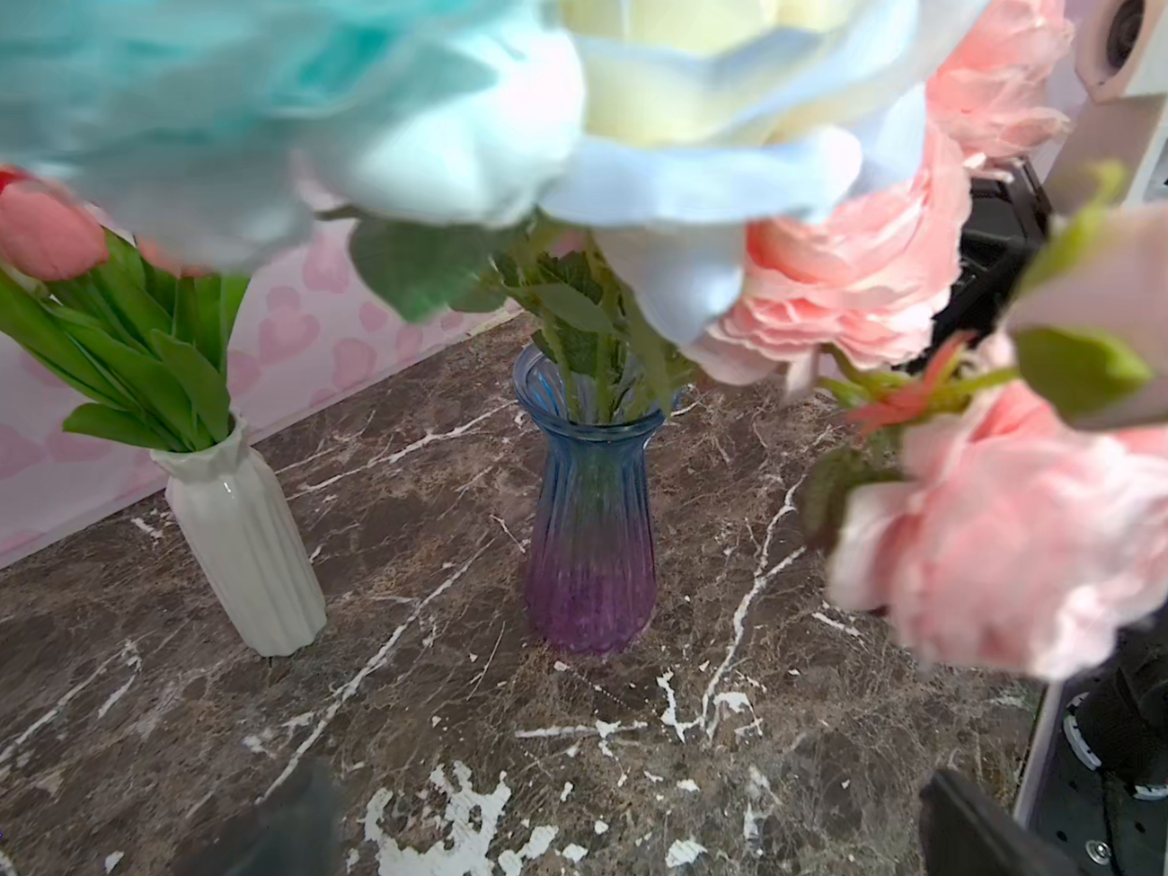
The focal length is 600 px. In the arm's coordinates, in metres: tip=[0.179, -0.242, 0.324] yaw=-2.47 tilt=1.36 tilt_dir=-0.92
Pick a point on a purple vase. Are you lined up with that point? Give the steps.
Purple vase: pixel (594, 557)
Where the gripper would land if it went straight down: below the image
Offset right in the image ≈ -0.007 m
Offset up in the image ≈ 0.235 m
Image right, in the arm's axes = (cos(yaw), sin(yaw)) = (cos(-2.47), sin(-2.47)) = (-0.783, -0.622)
Image up, in the arm's axes = (-sin(yaw), cos(yaw)) = (0.622, -0.783)
Move = offset right × image right + offset up × image up = -0.007 × (-0.783, -0.622) + 0.235 × (0.622, -0.783) = (0.152, -0.180) m
New position = tip + move = (0.179, -0.242) + (0.152, -0.180) = (0.331, -0.422) m
Distance to move = √(0.152² + (-0.180)²) = 0.236 m
Lined up (within 0.02 m)? 0.236 ≥ 0.02, so no
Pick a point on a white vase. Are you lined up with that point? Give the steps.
White vase: pixel (222, 490)
Where the gripper would land if it went straight down: below the image
Offset right in the image ≈ -0.230 m
Offset up in the image ≈ 0.228 m
Image right, in the arm's axes = (cos(yaw), sin(yaw)) = (cos(-2.47), sin(-2.47)) = (-0.783, -0.622)
Image up, in the arm's axes = (-sin(yaw), cos(yaw)) = (0.622, -0.783)
Move = offset right × image right + offset up × image up = -0.230 × (-0.783, -0.622) + 0.228 × (0.622, -0.783) = (0.322, -0.035) m
New position = tip + move = (0.179, -0.242) + (0.322, -0.035) = (0.501, -0.277) m
Distance to move = √(0.322² + (-0.035)²) = 0.324 m
Lined up (within 0.02 m)? 0.324 ≥ 0.02, so no
